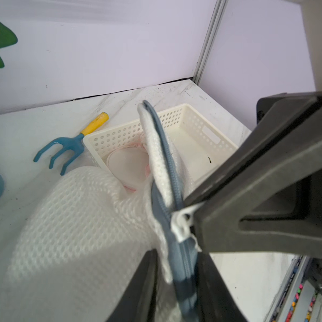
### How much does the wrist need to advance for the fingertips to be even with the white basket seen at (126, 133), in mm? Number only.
381

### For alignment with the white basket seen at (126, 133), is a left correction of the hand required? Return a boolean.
True

